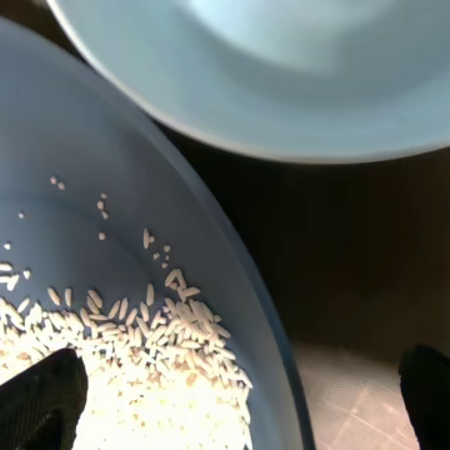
Going 6 centimeters along the direction the fingers point: short of the bowl seen at [326, 81] still? (Y/N)

N

How far sideways must you move the gripper to be aligned with the bowl seen at [326, 81]?

Right by 2.4 centimeters

For the gripper to line up with the bowl seen at [326, 81], what vertical move in the gripper frame is needed?

Up by 5.9 centimeters

